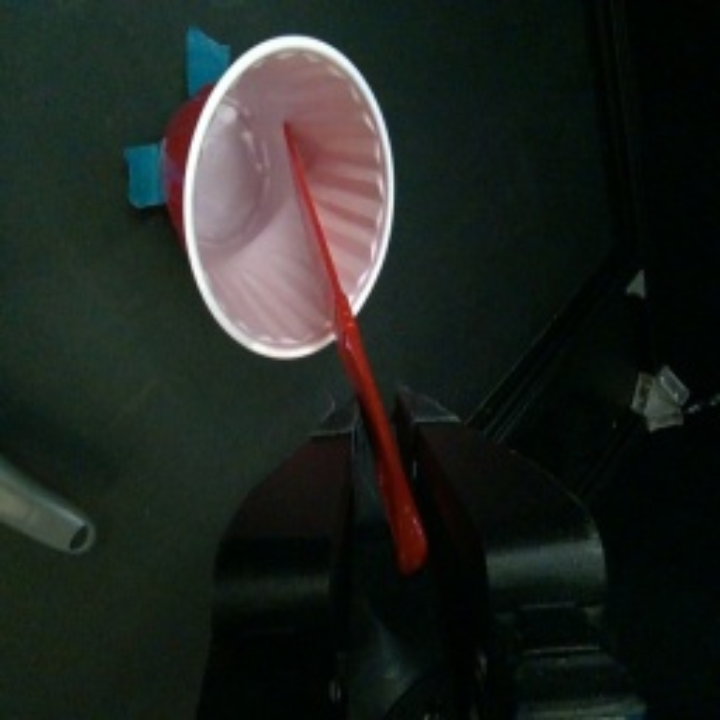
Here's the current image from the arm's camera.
The depth at the point at (268, 414) is 12.7 in.
Between the point at (679, 257) and the point at (549, 142), the greater distance from the camera belongs to the point at (679, 257).
For the point at (116, 52) versus the point at (223, 487), the deeper object is the point at (223, 487).
The point at (91, 167) lies at roughly 9.7 in from the camera.
